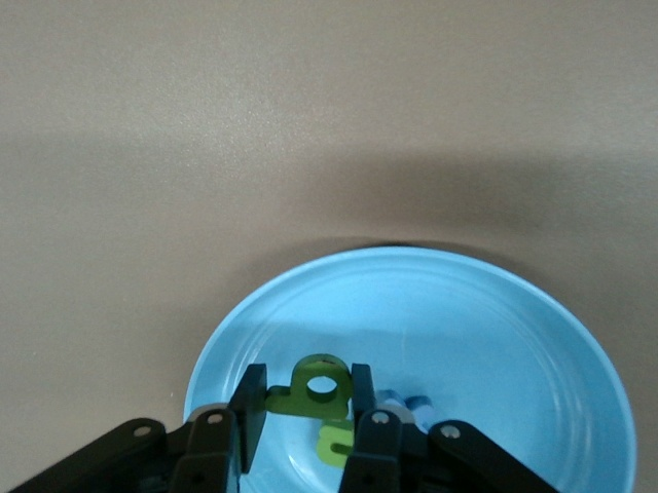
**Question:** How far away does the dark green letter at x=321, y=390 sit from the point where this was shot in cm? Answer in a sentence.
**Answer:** That's 18 cm.

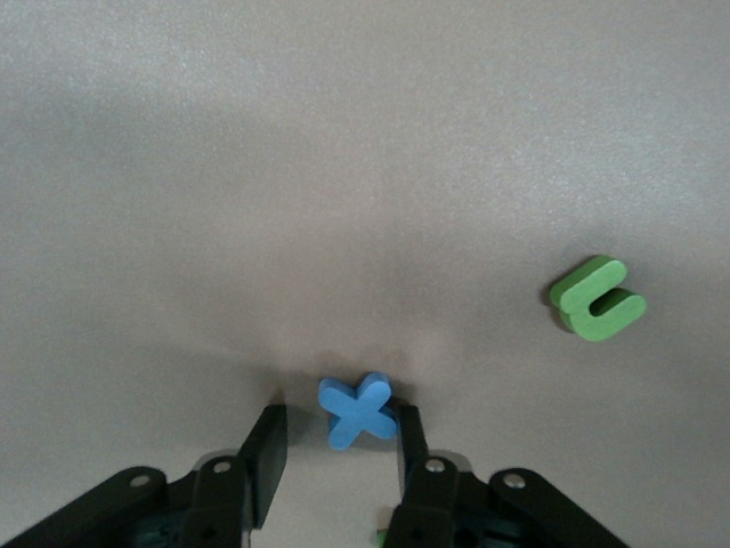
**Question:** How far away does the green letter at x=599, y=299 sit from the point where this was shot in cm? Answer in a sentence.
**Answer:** That's 15 cm.

